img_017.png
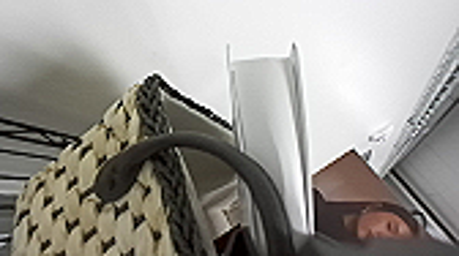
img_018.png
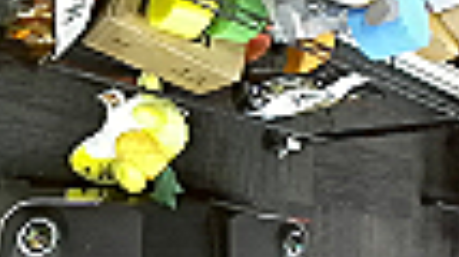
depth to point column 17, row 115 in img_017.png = 267 millimeters
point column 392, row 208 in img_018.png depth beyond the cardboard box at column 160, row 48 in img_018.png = 956 millimeters
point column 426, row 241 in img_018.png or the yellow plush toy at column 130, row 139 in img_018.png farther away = Point column 426, row 241 in img_018.png
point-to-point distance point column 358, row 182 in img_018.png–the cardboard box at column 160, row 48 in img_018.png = 1100 millimeters
